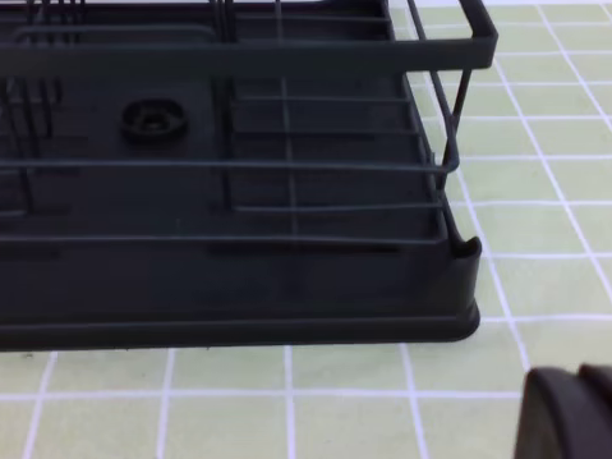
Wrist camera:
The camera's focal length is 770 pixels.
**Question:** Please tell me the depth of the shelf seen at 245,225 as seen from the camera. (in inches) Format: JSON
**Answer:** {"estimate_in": 15.3}

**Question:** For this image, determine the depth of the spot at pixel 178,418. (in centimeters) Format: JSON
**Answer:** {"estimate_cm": 31.3}

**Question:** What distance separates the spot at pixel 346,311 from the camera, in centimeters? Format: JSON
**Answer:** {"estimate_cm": 34.9}

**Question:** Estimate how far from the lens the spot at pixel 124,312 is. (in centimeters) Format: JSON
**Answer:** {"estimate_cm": 34.2}

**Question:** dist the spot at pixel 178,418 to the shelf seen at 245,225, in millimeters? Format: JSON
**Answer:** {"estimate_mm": 110}

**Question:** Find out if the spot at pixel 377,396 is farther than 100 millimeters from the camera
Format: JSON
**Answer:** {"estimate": true}

